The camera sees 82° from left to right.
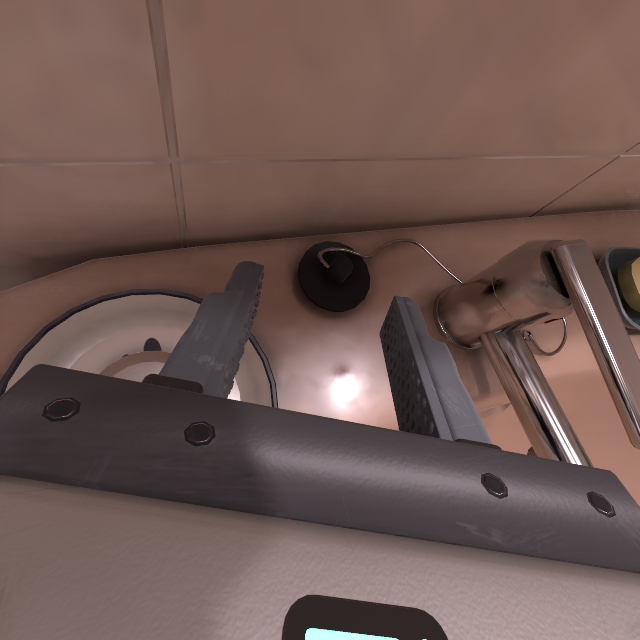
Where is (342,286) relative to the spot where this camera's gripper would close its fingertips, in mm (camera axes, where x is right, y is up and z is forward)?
(13, 15, 98)

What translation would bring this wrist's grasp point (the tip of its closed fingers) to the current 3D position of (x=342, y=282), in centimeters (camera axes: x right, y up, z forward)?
(1.3, 1.8, 9.9)

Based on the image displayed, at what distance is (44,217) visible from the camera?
0.186 meters

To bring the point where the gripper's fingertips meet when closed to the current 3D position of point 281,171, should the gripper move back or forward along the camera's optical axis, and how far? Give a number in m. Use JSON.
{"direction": "forward", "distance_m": 0.044}

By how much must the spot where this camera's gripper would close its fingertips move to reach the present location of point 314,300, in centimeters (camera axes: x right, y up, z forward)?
(-0.6, 0.5, 9.0)

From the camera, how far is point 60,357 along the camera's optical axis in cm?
19.5

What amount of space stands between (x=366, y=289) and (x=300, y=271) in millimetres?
48

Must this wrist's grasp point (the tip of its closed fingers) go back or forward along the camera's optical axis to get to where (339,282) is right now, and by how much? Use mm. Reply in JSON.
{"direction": "forward", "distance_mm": 95}

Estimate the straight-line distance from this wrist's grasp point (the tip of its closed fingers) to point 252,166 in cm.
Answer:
8.6

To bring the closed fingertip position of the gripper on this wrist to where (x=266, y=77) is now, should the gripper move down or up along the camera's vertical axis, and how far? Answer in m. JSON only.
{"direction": "up", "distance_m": 0.085}

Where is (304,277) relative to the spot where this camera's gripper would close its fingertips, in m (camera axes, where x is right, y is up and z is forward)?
(-0.012, 0.020, 0.092)

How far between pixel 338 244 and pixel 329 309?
50 millimetres

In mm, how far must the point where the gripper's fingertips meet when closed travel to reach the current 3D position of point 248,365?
89

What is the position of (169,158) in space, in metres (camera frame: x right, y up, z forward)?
(-0.069, 0.075, 0.169)

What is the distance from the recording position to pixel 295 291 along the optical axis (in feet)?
0.824

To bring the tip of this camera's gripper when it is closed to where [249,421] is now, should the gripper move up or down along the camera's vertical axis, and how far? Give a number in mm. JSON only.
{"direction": "down", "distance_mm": 25}

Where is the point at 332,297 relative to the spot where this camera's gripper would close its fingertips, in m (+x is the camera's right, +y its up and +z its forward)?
(0.006, 0.007, 0.094)

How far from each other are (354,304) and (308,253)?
0.154ft

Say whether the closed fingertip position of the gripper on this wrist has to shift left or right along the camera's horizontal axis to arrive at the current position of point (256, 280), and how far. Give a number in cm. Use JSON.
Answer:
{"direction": "left", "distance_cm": 2.5}

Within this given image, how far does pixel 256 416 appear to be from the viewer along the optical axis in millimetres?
63
